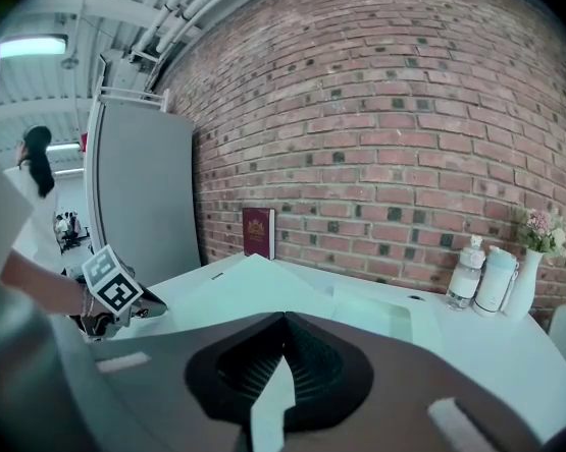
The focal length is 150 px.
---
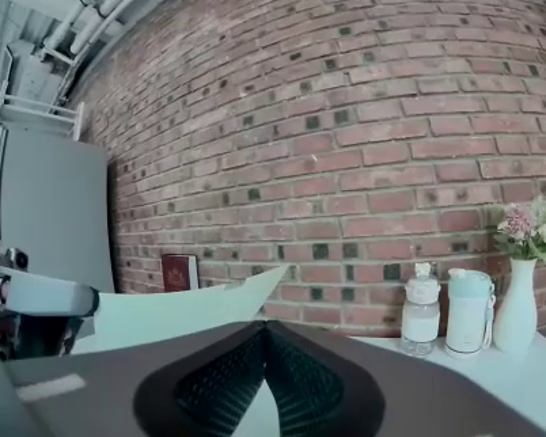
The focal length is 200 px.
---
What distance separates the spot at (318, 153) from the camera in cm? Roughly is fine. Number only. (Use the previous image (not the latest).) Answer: 50
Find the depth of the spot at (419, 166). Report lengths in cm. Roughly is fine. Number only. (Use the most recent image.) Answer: 43
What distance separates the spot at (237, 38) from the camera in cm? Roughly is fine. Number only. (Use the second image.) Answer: 62
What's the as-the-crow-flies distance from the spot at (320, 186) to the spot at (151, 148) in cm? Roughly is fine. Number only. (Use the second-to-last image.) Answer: 82
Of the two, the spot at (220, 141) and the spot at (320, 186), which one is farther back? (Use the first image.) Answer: spot at (220, 141)
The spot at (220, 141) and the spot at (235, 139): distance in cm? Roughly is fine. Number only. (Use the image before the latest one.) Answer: 12
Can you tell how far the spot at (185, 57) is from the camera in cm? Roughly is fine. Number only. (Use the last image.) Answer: 72
